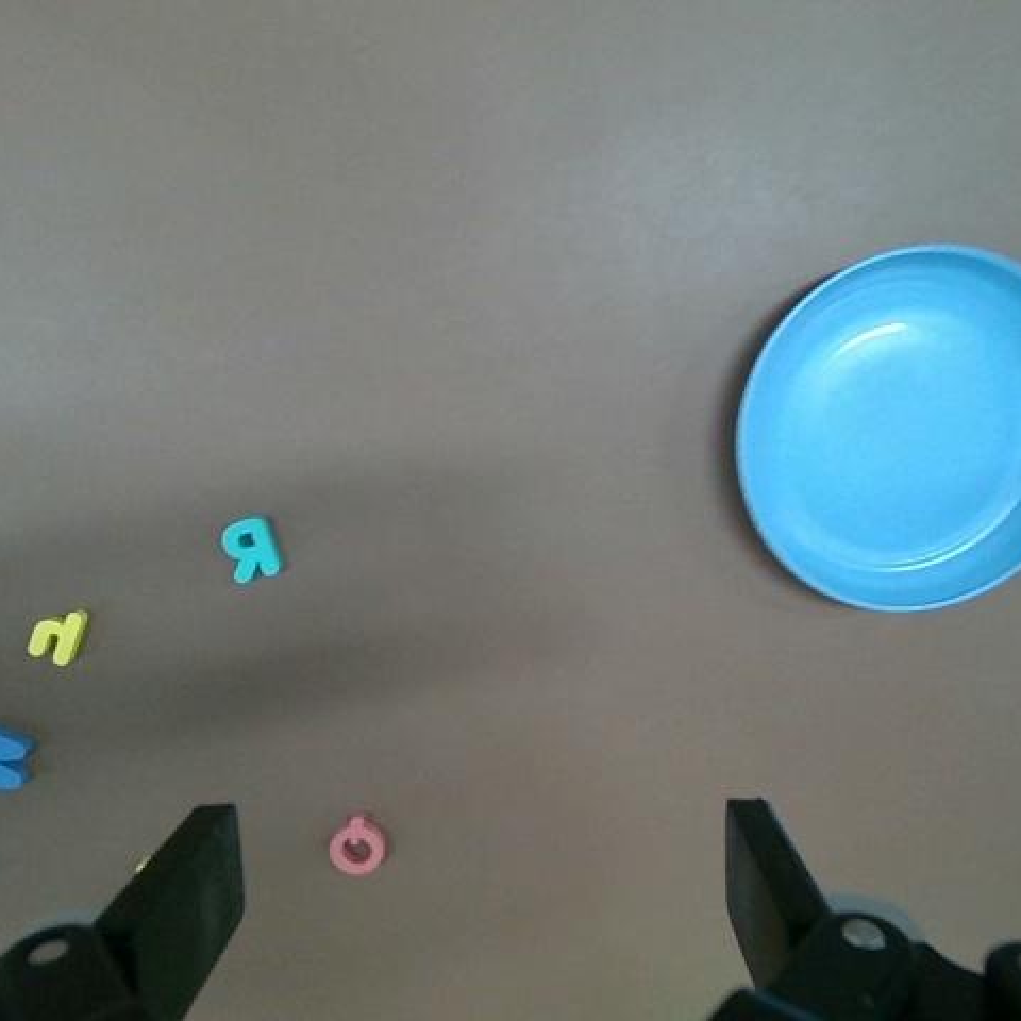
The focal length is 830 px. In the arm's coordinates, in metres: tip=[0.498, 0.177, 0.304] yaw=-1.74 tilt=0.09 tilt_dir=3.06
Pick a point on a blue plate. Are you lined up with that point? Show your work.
Blue plate: pixel (919, 420)
Spot straight below the gripper: (509, 511)
Error right in the picture ≈ 0.229 m
Error up in the picture ≈ 0.048 m
Picture right, in the arm's axes = (cos(yaw), sin(yaw)) = (cos(-1.74), sin(-1.74)) = (-0.168, -0.986)
Picture up, in the arm's axes = (-sin(yaw), cos(yaw)) = (0.986, -0.168)
Move = error right · picture right + error up · picture up = 0.229 · (-0.168, -0.986) + 0.048 · (0.986, -0.168) = (0.009, -0.234) m
Goal = tip + move = (0.498, 0.177) + (0.009, -0.234) = (0.507, -0.057) m
Length of the move = √(0.009² + (-0.234)²) = 0.234 m
Lined up (within 0.02 m)? 0.234 ≥ 0.02, so no
